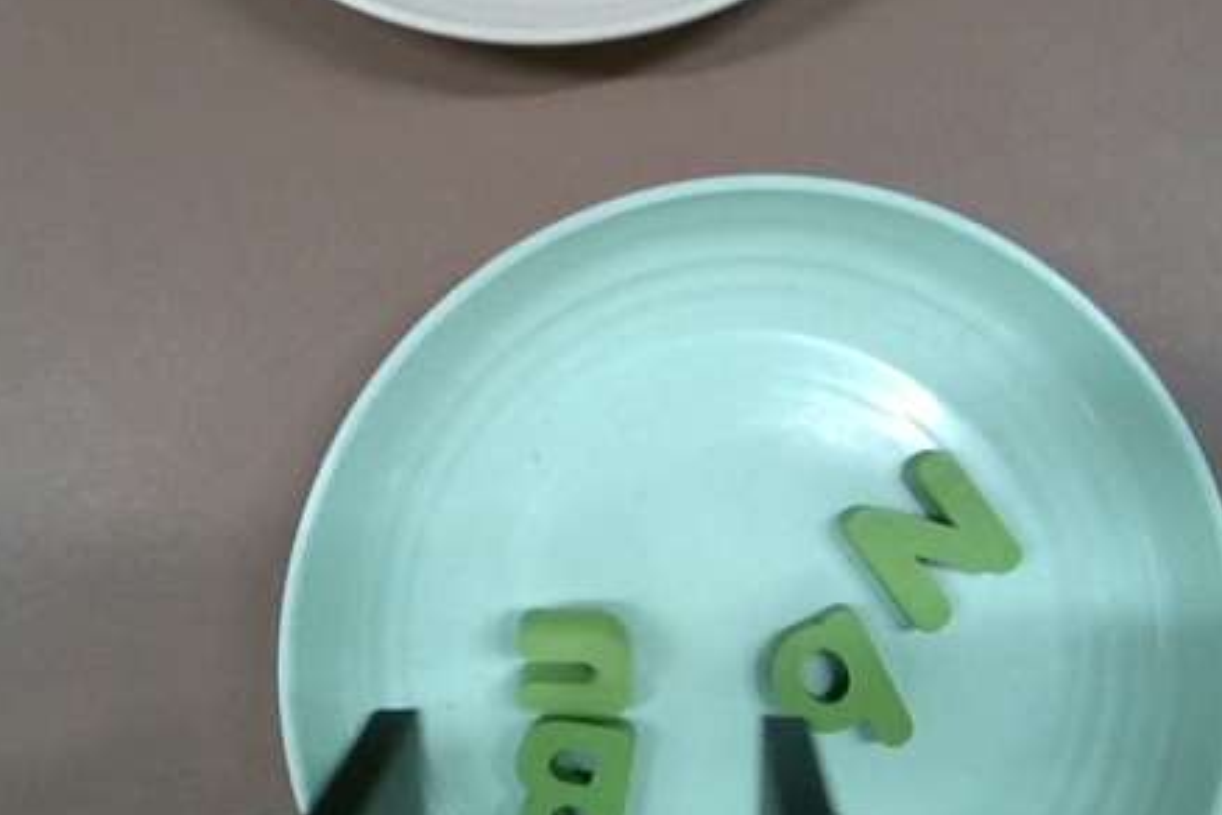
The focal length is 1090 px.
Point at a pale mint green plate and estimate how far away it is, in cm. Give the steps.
Pixel: (631, 422)
Opposite edges: (285, 726), (1208, 474)
Size in pixels = √((1208 - 285)² + (726 - 474)²) = 957 px
Actual size ≈ 19.4 cm
Depth = focal length · actual size / size in pixels = 1090 · 19.4 / 957 = 22.1 cm
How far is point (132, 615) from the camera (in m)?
0.242
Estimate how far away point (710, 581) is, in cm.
24.2
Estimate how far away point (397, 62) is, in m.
0.249
